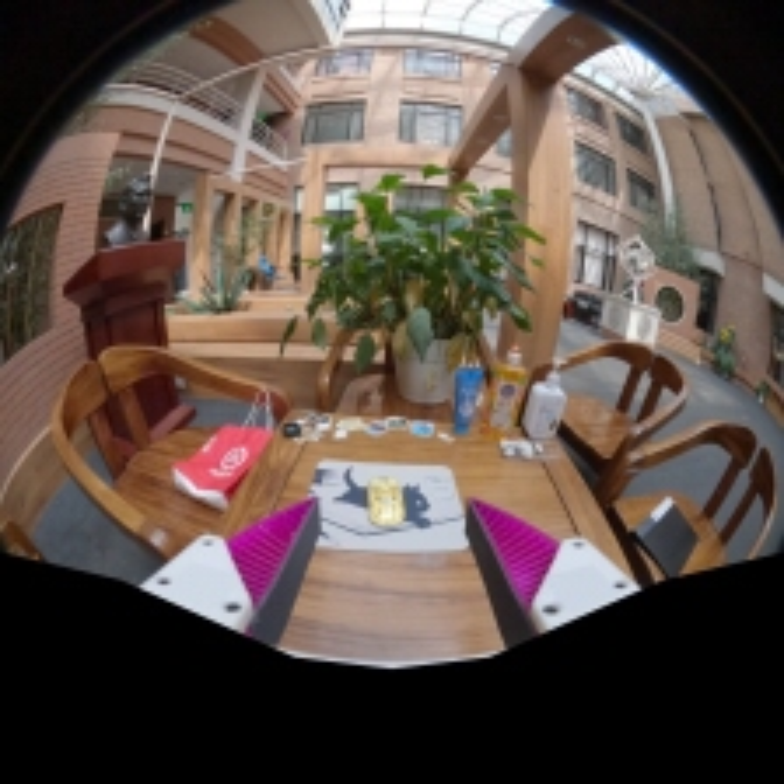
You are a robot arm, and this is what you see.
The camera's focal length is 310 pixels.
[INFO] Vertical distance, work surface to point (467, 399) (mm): 83
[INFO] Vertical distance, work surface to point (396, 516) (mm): 16
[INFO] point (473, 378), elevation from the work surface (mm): 132
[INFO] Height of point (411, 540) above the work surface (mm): 0
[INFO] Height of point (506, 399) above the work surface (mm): 98
